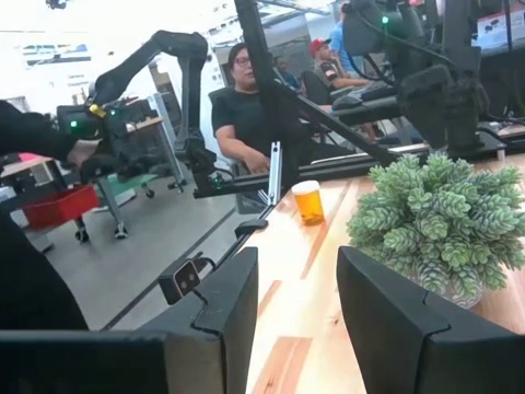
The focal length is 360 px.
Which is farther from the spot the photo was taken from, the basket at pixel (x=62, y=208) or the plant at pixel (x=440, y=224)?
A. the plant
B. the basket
B
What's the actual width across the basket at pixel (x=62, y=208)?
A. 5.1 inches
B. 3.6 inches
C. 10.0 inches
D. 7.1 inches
C
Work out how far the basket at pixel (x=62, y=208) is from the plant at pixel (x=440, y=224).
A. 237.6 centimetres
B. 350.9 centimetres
B
